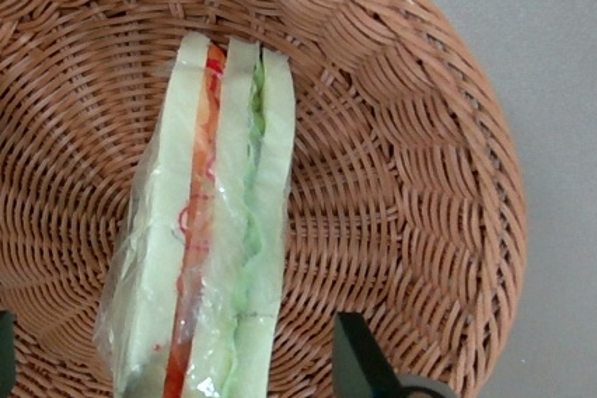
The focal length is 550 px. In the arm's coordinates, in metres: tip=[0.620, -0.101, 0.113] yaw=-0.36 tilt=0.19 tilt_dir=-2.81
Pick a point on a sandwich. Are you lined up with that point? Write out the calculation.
Sandwich: at (208, 265)
Spot straight below the gripper: (177, 320)
Offset right in the image ≈ 0.007 m
Offset up in the image ≈ 0.010 m
Image right, in the arm's axes = (cos(yaw), sin(yaw)) = (cos(-0.36), sin(-0.36)) = (0.936, -0.352)
Image up, in the arm's axes = (-sin(yaw), cos(yaw)) = (0.352, 0.936)
Move = offset right × image right + offset up × image up = 0.007 × (0.936, -0.352) + 0.010 × (0.352, 0.936) = (0.010, 0.007) m
Goal = tip + move = (0.620, -0.101) + (0.010, 0.007) = (0.630, -0.094) m
Length of the move = √(0.010² + 0.007²) = 0.012 m
Lined up (within 0.02 m)? 0.012 < 0.02, so yes
